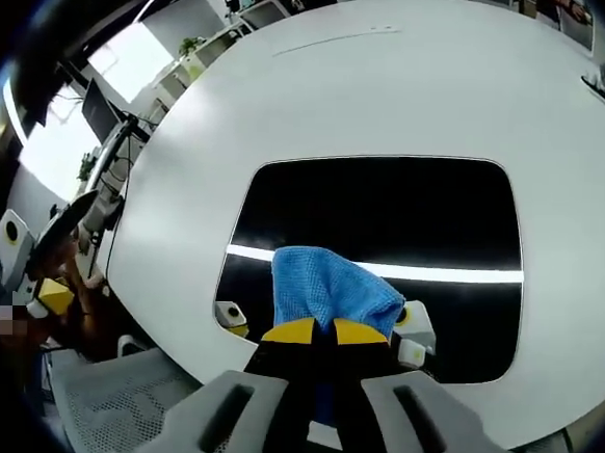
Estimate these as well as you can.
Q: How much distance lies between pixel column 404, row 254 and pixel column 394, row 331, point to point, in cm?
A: 5.0 cm.
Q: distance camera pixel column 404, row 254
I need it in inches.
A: 5.1 in.
